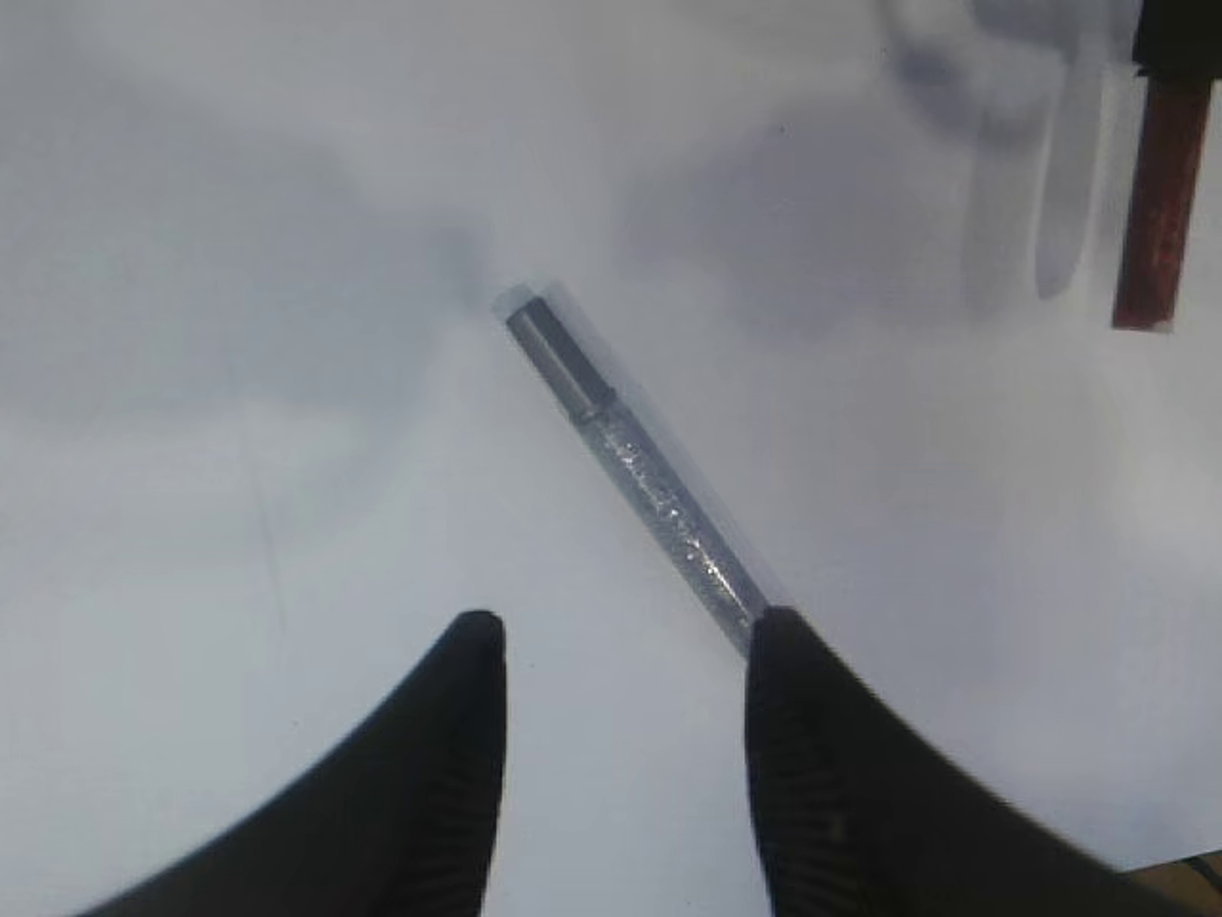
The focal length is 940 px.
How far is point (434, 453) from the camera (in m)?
0.242
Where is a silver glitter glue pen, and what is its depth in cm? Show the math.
Location: (625, 449)
Endpoints: (619, 490), (664, 458)
Span in pixels = sqrt((664 - 619)**2 + (490 - 458)**2) = 55 px
Real span ~ 1.5 cm
Depth = focal length * real span / span in pixels = 940 * 1.5 / 55 = 25.6 cm
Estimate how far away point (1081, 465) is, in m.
0.275
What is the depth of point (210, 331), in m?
0.229
